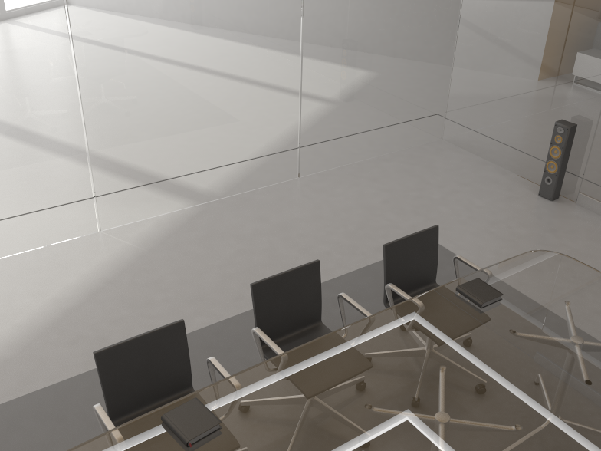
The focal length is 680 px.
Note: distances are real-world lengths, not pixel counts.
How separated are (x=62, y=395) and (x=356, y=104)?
3768 mm

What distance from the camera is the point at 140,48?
16.2 feet

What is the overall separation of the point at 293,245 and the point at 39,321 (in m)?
1.90

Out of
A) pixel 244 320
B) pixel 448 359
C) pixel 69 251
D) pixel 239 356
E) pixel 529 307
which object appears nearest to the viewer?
pixel 448 359

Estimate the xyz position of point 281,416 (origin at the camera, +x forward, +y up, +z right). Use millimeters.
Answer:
(2707, -765, -75)

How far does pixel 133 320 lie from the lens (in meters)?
4.40

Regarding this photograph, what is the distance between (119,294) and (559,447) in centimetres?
307

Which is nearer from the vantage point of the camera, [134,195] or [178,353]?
[178,353]

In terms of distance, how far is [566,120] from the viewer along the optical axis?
5.90m

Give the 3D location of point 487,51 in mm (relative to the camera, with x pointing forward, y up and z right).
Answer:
(6440, 1642, 1775)

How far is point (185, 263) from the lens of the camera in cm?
500

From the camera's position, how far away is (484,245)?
17.5 ft

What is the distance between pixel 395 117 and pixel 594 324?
380 centimetres

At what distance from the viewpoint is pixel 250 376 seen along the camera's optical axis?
2.90 metres

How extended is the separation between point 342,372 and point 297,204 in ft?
9.98

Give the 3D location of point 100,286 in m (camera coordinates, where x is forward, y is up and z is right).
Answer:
(4.72, -0.42, -1.37)

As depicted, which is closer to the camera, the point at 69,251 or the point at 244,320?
the point at 244,320

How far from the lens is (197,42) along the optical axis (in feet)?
17.0

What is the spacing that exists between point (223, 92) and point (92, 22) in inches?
45.7

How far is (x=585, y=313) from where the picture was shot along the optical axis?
11.0ft

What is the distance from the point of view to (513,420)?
270cm

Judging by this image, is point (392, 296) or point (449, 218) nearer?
point (392, 296)

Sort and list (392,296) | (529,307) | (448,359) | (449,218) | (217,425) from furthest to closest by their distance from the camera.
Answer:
1. (449,218)
2. (392,296)
3. (529,307)
4. (448,359)
5. (217,425)
